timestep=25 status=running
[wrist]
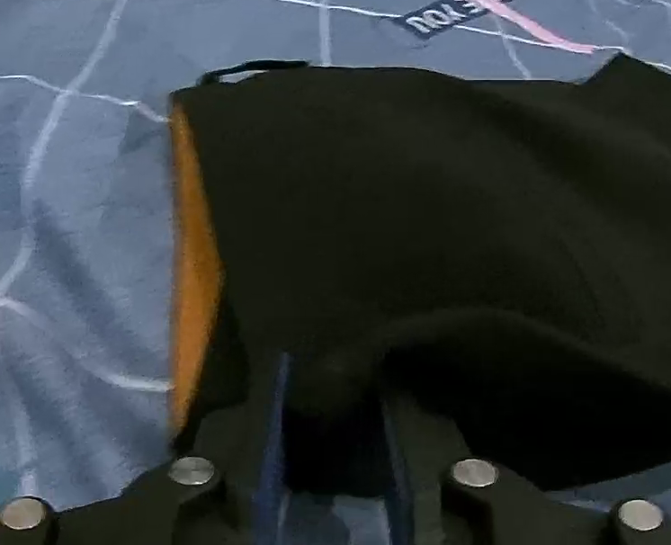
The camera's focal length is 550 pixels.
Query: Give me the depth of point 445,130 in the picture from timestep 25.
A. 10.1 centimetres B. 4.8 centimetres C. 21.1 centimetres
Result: C.
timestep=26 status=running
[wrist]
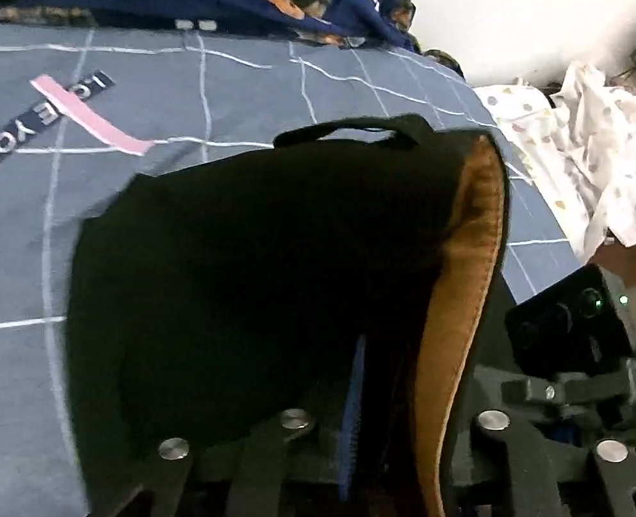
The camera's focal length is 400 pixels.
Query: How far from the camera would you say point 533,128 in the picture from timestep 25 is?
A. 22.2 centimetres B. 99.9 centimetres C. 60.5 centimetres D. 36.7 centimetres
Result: A.
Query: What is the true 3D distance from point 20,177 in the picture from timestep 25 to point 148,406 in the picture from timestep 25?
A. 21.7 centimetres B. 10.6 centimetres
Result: B.
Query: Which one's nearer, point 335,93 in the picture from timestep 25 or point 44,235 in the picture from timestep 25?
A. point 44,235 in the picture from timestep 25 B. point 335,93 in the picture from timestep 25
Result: A.
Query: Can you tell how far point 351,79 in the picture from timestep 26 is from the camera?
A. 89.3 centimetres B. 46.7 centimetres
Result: B.
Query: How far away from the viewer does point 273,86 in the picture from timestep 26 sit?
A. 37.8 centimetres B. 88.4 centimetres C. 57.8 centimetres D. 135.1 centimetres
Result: A.
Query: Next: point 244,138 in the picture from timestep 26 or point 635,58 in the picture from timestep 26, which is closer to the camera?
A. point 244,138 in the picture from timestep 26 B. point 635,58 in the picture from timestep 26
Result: A.
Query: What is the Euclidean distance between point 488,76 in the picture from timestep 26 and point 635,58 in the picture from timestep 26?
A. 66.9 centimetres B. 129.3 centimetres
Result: A.
